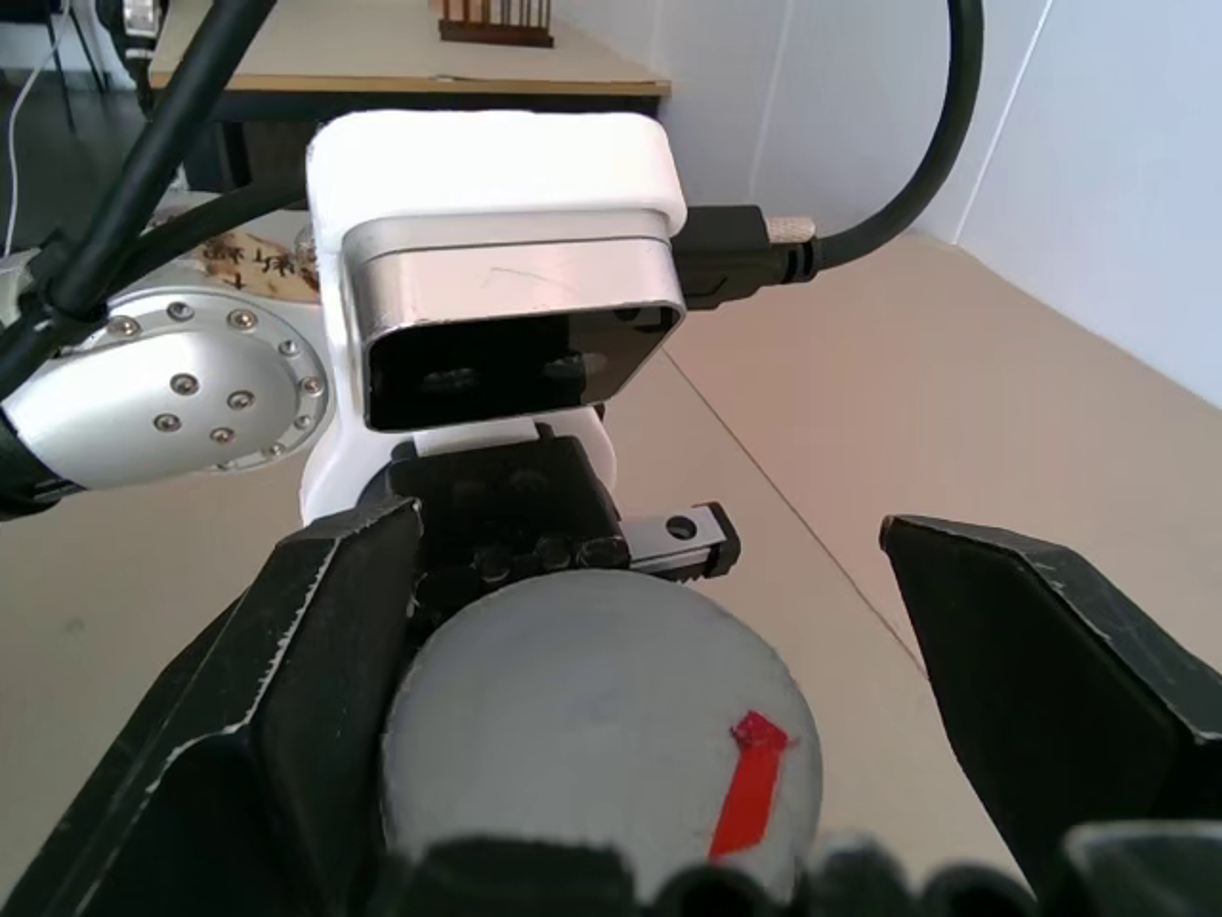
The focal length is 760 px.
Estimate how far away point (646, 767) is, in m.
0.078
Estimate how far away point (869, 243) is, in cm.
13.5
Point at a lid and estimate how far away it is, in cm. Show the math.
Pixel: (602, 717)
Edge pixels: (400, 693), (821, 768)
Apparent span = √((821 - 400)² + (768 - 693)²) = 428 px
True span ≈ 4.8 cm
Depth = focal length × true span / apparent span = 760 × 4.8 / 428 = 8.5 cm
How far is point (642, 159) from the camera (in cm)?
9.6
